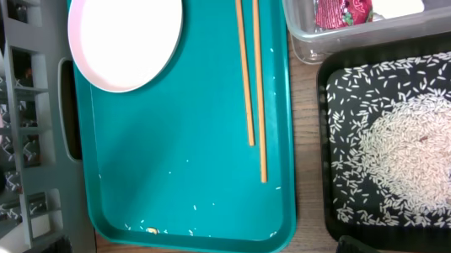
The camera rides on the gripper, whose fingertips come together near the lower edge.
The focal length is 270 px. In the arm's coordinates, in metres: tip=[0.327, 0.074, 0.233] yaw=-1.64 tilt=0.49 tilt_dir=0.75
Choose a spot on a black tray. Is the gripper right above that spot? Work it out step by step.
Black tray: at (430, 239)
Spot straight below the gripper: (278, 162)
Offset right in the image ≈ 0.146 m
Offset up in the image ≈ -0.067 m
Image right, in the arm's axes = (cos(yaw), sin(yaw)) = (cos(-1.64), sin(-1.64)) = (-0.069, -0.998)
Image up, in the arm's axes = (-sin(yaw), cos(yaw)) = (0.998, -0.069)
Move = offset right * image right + offset up * image up = 0.146 * (-0.069, -0.998) + (-0.067) * (0.998, -0.069) = (-0.077, -0.141) m
Target = tip + move = (0.327, 0.074) + (-0.077, -0.141) = (0.250, -0.067) m
Distance to move = sqrt((-0.077)^2 + (-0.141)^2) = 0.161 m
Lined up (within 0.02 m)? 0.161 >= 0.02, so no
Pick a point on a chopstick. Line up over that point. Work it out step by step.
Chopstick: at (249, 96)
Spot straight below the gripper: (278, 162)
Offset right in the image ≈ -0.035 m
Offset up in the image ≈ 0.076 m
Image right, in the arm's axes = (cos(yaw), sin(yaw)) = (cos(-1.64), sin(-1.64)) = (-0.069, -0.998)
Image up, in the arm's axes = (-sin(yaw), cos(yaw)) = (0.998, -0.069)
Move = offset right * image right + offset up * image up = -0.035 * (-0.069, -0.998) + 0.076 * (0.998, -0.069) = (0.078, 0.030) m
Target = tip + move = (0.327, 0.074) + (0.078, 0.030) = (0.405, 0.104) m
Distance to move = sqrt(0.078^2 + 0.030^2) = 0.084 m
Lined up already (within 0.02 m)? 0.084 >= 0.02, so no
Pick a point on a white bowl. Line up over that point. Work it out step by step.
White bowl: at (123, 30)
Spot straight below the gripper: (278, 162)
Offset right in the image ≈ -0.213 m
Offset up in the image ≈ 0.172 m
Image right, in the arm's axes = (cos(yaw), sin(yaw)) = (cos(-1.64), sin(-1.64)) = (-0.069, -0.998)
Image up, in the arm's axes = (-sin(yaw), cos(yaw)) = (0.998, -0.069)
Move = offset right * image right + offset up * image up = -0.213 * (-0.069, -0.998) + 0.172 * (0.998, -0.069) = (0.186, 0.201) m
Target = tip + move = (0.327, 0.074) + (0.186, 0.201) = (0.513, 0.275) m
Distance to move = sqrt(0.186^2 + 0.201^2) = 0.274 m
Lined up already (within 0.02 m)? 0.274 >= 0.02, so no
